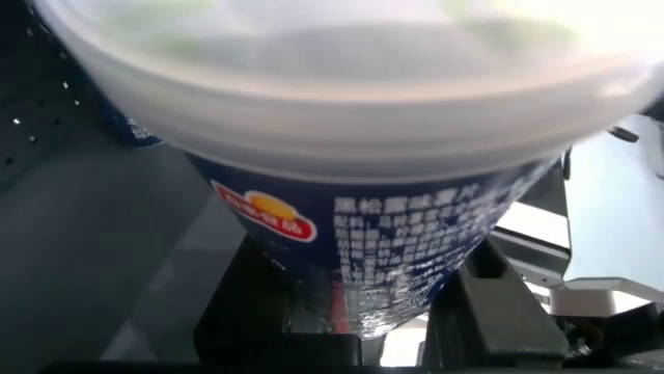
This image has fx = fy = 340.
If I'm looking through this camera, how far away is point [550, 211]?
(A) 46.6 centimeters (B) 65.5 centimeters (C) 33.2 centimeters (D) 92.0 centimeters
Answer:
(A) 46.6 centimeters
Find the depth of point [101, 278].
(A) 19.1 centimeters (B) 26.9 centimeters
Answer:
(B) 26.9 centimeters
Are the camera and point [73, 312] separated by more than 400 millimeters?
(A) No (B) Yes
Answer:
(A) No
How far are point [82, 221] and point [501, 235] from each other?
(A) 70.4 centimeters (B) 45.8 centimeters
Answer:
(B) 45.8 centimeters
